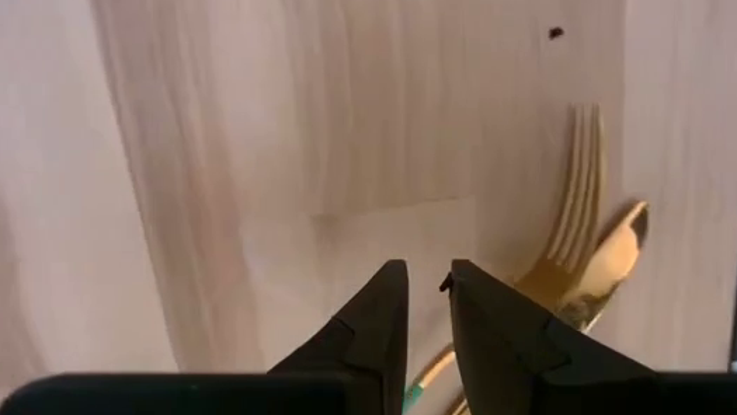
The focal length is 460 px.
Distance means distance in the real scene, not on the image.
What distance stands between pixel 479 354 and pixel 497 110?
0.077 m

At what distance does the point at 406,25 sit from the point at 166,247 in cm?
9.2

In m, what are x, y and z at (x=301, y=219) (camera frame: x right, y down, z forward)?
(-0.020, 0.004, 0.134)

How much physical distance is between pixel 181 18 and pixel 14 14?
0.131 ft

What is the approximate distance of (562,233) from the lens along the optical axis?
5.61 inches

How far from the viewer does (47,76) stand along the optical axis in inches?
4.67

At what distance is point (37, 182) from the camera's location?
4.91 inches

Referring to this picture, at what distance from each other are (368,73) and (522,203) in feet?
0.202

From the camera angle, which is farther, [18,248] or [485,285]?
[18,248]

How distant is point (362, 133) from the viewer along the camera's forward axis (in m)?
0.130

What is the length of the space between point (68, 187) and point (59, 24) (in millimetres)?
42

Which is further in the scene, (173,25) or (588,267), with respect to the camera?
(588,267)

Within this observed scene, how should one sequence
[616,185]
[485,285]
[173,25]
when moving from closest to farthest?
[485,285], [173,25], [616,185]

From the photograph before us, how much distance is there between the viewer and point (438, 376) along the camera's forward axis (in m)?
0.151

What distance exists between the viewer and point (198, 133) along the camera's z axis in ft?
0.412

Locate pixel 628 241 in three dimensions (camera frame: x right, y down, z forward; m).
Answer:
(0.084, 0.011, 0.143)

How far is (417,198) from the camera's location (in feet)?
0.445

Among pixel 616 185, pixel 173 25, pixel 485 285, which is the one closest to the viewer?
pixel 485 285

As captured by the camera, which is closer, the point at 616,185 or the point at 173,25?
the point at 173,25

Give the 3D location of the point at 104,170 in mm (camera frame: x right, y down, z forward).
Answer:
(-72, -10, 126)

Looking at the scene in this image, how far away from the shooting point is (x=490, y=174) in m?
0.136

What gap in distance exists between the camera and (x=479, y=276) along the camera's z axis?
0.095 metres

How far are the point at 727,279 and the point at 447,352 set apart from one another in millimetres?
102
